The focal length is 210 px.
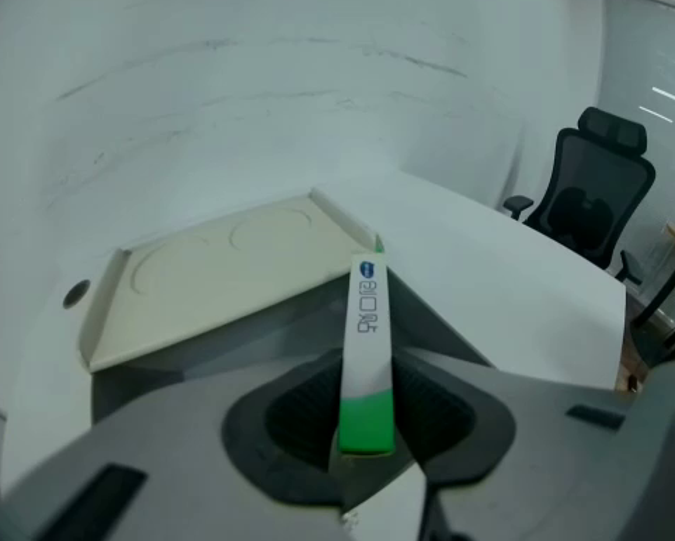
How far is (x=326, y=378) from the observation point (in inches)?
3.63

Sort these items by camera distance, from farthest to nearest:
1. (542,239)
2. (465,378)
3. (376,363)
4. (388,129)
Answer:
(388,129) → (542,239) → (376,363) → (465,378)

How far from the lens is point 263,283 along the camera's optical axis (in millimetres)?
131

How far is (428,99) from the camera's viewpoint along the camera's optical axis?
1.368ft

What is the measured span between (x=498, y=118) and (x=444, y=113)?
0.382 meters

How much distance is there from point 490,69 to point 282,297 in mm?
915

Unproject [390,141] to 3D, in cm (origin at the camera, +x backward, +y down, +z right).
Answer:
(-45.7, -32.3, 12.8)

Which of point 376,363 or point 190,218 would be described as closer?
point 376,363

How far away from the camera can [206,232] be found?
177mm

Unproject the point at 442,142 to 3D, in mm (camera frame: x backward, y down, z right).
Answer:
(-529, -393, 319)

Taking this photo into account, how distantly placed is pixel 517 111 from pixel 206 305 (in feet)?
4.032

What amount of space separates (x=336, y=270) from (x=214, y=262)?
0.091m

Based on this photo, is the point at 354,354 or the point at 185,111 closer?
the point at 354,354

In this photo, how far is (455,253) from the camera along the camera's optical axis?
0.242m

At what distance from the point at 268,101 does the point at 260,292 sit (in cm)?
36.3

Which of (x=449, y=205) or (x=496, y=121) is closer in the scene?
(x=449, y=205)

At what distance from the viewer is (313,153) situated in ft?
1.313

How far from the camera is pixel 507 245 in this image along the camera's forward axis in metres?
0.251

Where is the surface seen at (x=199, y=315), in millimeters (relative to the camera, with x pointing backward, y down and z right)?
(-114, 27, -80)

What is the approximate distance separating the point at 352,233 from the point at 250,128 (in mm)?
320

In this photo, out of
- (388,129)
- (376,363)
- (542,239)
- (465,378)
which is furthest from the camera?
(388,129)

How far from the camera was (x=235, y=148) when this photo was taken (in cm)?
32.7

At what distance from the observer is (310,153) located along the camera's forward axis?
15.68 inches
